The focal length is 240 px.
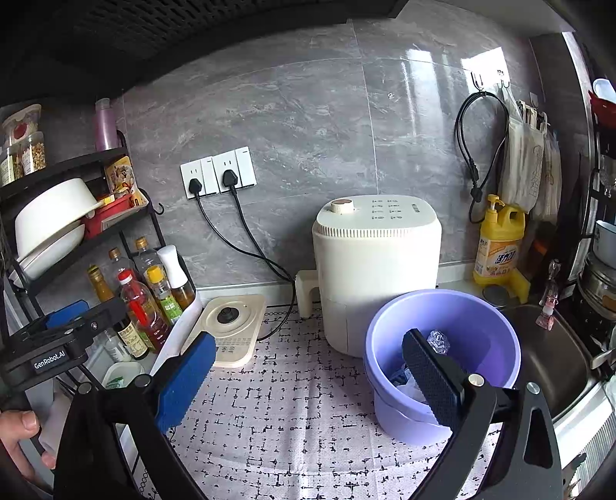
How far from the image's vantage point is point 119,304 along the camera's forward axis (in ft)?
0.45

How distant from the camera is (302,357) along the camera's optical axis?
0.44 meters

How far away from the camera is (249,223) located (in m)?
0.54

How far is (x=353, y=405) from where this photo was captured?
1.089ft

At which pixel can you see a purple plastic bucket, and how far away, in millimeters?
(462, 319), 286 millimeters

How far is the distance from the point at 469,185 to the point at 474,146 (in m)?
0.10

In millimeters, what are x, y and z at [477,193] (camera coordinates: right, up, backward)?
(394, 163, -429)

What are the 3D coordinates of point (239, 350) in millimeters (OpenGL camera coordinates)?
(-137, -175, -440)

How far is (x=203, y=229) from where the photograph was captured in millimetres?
547

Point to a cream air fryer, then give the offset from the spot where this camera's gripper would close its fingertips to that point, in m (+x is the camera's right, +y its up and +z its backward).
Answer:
[375, 269], offset (0.090, 0.029, -0.181)

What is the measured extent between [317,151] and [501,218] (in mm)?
462

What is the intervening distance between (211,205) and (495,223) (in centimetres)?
68.2

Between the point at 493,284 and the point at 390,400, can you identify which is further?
the point at 493,284

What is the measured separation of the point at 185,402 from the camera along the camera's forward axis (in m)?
0.08

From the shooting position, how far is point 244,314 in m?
0.54

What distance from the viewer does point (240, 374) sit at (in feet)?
1.37

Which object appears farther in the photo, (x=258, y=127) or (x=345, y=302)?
(x=258, y=127)

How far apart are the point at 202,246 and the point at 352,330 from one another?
42.6 cm

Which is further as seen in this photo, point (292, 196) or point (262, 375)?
point (292, 196)

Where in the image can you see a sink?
(554, 357)
